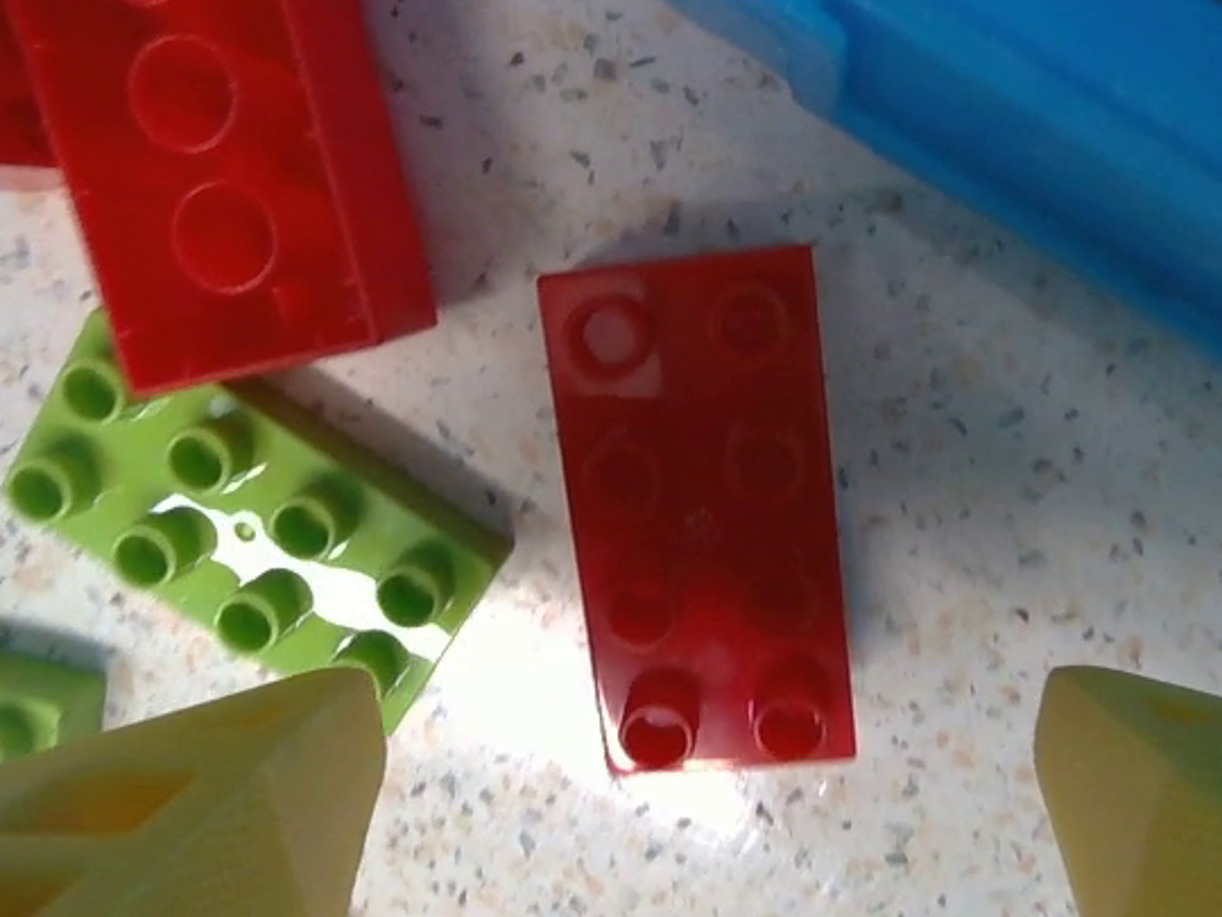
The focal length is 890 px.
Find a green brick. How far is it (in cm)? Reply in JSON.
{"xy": [225, 503], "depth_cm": 11.7}
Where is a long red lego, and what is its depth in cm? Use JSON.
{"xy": [682, 361], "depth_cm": 10.1}
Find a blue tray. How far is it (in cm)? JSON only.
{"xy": [933, 1], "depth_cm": 6.0}
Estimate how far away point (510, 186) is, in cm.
11.8
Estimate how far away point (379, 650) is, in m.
0.119
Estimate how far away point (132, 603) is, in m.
0.132
